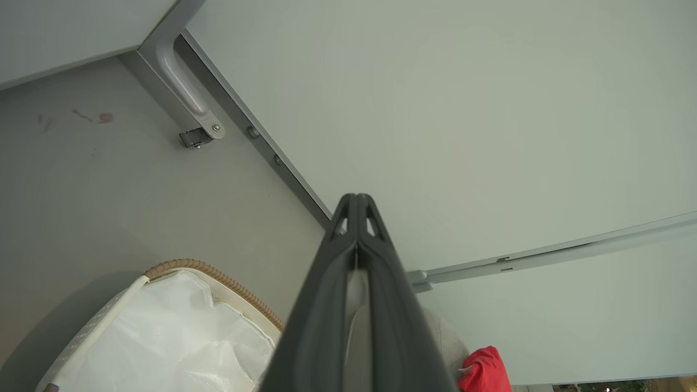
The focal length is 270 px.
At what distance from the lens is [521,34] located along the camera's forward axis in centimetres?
45.2

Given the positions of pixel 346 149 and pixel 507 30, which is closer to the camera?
pixel 507 30

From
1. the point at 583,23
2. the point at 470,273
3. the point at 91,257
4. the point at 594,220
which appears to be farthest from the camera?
the point at 470,273

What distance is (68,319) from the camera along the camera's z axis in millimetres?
321

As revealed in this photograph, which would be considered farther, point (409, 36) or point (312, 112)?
point (312, 112)

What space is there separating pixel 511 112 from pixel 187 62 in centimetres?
74.0

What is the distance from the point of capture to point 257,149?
0.740 metres

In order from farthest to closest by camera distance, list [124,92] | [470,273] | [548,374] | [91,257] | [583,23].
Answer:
[548,374] > [470,273] > [124,92] > [583,23] > [91,257]

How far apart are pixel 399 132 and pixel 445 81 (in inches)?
5.54

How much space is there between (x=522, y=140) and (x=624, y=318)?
2.757 ft

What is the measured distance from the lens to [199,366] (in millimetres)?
390

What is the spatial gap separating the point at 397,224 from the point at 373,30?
1.658 ft

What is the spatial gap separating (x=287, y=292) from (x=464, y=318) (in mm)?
728

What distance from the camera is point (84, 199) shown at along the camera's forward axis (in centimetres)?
38.0

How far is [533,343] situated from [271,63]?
1.347m

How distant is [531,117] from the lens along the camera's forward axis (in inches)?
21.07

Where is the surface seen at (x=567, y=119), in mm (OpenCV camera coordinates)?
(441, -137, 523)

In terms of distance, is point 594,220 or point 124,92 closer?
point 124,92

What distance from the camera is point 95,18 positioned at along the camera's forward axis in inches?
10.76

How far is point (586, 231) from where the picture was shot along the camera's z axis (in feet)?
2.239

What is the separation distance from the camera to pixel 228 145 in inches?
25.90

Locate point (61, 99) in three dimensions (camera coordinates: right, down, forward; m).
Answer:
(-0.461, -0.139, 0.392)

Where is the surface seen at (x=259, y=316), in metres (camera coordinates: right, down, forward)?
(-0.146, 0.209, 0.421)
